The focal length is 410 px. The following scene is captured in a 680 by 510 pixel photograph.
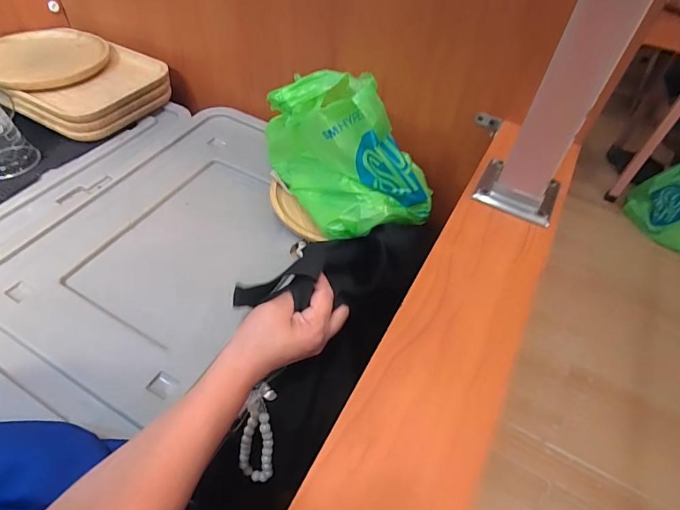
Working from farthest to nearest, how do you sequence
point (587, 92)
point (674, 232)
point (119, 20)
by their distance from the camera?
point (674, 232) > point (119, 20) > point (587, 92)

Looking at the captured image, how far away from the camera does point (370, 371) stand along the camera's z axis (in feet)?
1.124

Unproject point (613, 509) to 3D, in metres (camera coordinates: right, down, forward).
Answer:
(0.710, 0.662, 1.101)

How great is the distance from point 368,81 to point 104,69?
0.616 metres

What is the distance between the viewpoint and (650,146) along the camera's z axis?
5.530ft

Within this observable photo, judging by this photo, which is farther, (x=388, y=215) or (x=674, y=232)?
(x=674, y=232)

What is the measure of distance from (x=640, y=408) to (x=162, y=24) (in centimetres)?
174.0

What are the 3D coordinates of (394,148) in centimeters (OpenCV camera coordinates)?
(7.4, -14.5, 55.9)

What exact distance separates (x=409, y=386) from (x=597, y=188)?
186.1 cm

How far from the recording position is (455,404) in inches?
13.40

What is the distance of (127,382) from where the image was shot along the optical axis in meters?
0.483

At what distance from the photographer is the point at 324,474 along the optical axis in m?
0.293

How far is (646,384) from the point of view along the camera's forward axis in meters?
1.348

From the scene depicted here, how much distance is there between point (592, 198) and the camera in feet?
5.763

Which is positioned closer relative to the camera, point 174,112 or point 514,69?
point 514,69

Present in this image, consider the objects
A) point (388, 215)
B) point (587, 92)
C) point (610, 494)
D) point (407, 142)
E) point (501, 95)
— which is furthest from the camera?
point (610, 494)

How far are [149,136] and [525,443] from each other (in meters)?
1.235

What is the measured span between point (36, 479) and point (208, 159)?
21.23 inches

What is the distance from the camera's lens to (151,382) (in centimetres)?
48.2

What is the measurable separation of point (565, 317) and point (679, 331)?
0.375 meters

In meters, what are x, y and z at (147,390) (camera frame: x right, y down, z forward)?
(-0.221, 0.155, 0.476)

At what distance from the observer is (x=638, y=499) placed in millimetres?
1124
